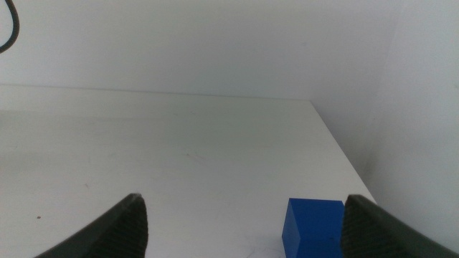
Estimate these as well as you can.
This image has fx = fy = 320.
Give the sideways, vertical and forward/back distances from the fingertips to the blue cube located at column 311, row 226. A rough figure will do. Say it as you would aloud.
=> right: sixty millimetres; down: ninety-eight millimetres; forward: one hundred twenty-four millimetres
